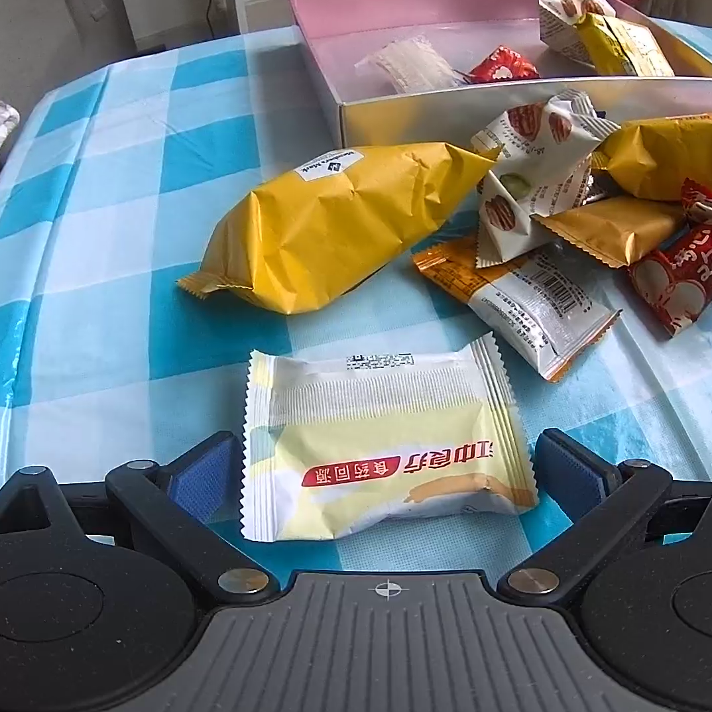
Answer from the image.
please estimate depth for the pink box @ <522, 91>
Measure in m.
0.210 m

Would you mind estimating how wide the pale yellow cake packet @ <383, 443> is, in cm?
5.1 cm

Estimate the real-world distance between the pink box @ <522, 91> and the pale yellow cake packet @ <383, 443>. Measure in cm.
17.1 cm

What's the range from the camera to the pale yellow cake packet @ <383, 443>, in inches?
5.6 in

